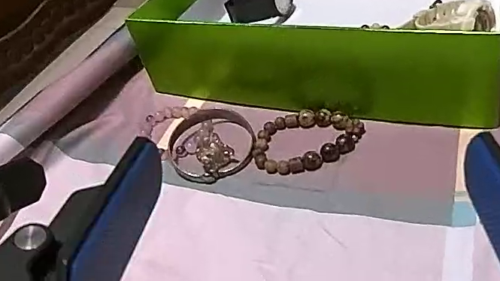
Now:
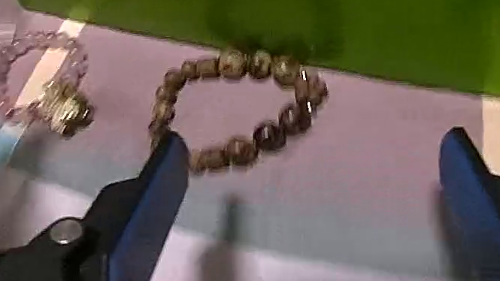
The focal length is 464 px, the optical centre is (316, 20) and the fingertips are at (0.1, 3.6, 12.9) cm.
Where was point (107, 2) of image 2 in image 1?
[218, 87]
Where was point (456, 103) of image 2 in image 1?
[445, 133]
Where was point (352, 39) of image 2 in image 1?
[381, 101]
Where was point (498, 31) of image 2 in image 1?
[470, 90]
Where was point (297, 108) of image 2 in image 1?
[346, 137]
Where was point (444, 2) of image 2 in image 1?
[437, 76]
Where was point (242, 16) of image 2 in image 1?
[311, 92]
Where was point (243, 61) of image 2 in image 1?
[314, 115]
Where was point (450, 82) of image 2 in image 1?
[441, 121]
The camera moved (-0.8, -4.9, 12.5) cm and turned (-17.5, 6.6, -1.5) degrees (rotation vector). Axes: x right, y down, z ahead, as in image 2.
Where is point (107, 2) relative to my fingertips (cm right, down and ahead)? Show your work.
Match in image 1: (218, 87)
Lens distortion: noticeable, but triangulation still works here
Without the rotation = (218, 87) rotated by (17.5, -6.6, 1.5) degrees = (160, -60)
Disparity in y = -60 − 2 = -62 px
Pixels from centre = -60 − 20 = -80 px
Depth = (focal length × move down − pixels from centre × move ahead) ÷ disparity = (464 × (-4.9) − (-80) × 12.5) ÷ (-62) = (-2273.6 − (-1000)) ÷ (-62) = -1273.6 ÷ (-62) = 20.5 cm
Right of the camera ≈ -9.9 cm
Down from the camera ≈ -0.9 cm
Offset = (right, down, depth) − fingertips = (-9.9, -0.9, 20.5) − (0.1, 3.6, 12.9) = (-10.0, -4.5, 7.6) cm
Would closing now pinch that exact spot? no
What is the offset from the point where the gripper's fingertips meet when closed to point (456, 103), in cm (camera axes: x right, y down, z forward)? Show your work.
Match in image 1: (445, 133)
Lens distortion: small
Without the rotation = (445, 133) rotated by (17.5, -6.6, 1.5) degrees = (385, -10)
Disparity in y = -10 − 103 = -113 px
Pixels from centre = -10 − 20 = -30 px
Depth = (focal length × move down − pixels from centre × move ahead) ÷ disparity = (464 × (-4.9) − (-30) × 12.5) ÷ (-113) = (-2273.6 − (-375)) ÷ (-113) = -1898.6 ÷ (-113) = 16.8 cm
Right of the camera ≈ 5.3 cm
Down from the camera ≈ 3.1 cm
Offset = (right, down, depth) − fingertips = (5.3, 3.1, 16.8) − (0.1, 3.6, 12.9) = (5.2, -0.5, 3.9) cm
Would closing now pinch that exact spot? no
